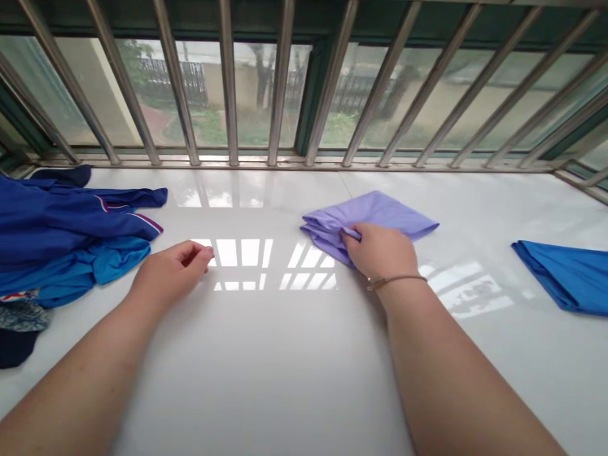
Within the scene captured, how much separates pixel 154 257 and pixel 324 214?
0.313 m

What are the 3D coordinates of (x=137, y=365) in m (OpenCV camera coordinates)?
(-0.186, 0.202, 0.275)

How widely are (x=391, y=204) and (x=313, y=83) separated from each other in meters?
0.385

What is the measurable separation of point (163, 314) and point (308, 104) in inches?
24.45

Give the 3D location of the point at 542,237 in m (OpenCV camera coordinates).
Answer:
(0.738, 0.032, 0.936)

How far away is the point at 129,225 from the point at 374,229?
0.400 m

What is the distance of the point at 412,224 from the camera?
0.529 metres

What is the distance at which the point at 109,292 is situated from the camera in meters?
0.357

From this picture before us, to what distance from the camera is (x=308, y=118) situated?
0.595 meters

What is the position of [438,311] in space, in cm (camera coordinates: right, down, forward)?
(15.0, 12.4, 33.1)

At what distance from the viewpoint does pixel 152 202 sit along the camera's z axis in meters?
0.473

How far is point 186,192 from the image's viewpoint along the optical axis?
68.2 cm

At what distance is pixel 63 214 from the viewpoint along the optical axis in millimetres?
306

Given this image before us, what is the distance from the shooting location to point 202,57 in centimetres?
499.5

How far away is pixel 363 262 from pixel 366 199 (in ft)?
0.720

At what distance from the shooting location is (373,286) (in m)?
0.376

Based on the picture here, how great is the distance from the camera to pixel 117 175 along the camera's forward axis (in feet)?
1.843

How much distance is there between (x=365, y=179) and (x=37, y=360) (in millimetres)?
759
